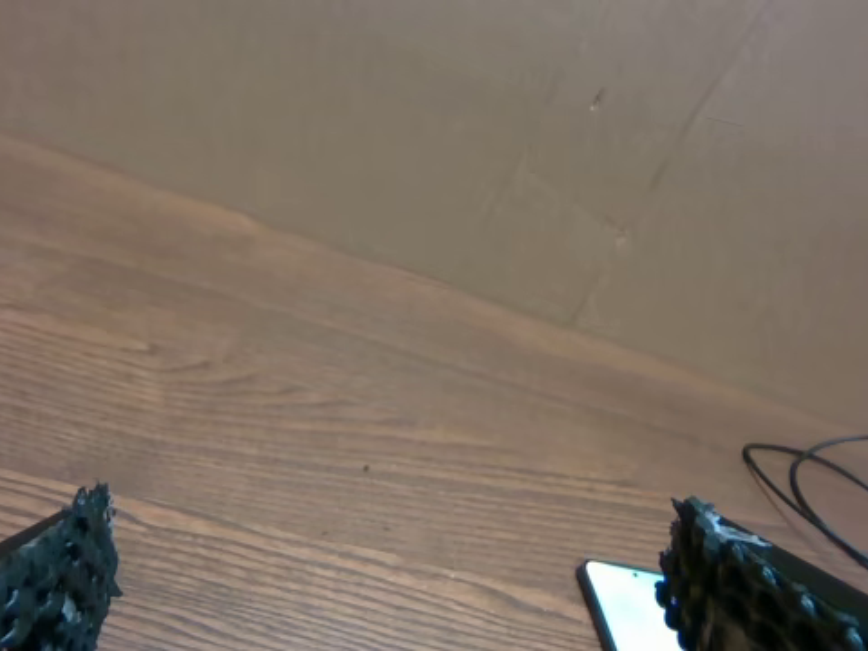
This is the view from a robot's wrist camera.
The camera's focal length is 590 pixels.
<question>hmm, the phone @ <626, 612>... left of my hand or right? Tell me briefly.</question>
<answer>right</answer>
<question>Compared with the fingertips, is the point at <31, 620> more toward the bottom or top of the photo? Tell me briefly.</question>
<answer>The point at <31, 620> is closer to the bottom edge than the fingertips.</answer>
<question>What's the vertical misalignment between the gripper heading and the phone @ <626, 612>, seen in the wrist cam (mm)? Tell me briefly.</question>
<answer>216mm down.</answer>
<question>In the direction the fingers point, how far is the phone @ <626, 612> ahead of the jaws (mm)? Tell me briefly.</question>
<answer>Roughly 153mm.</answer>
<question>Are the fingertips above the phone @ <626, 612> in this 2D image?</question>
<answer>Yes.</answer>
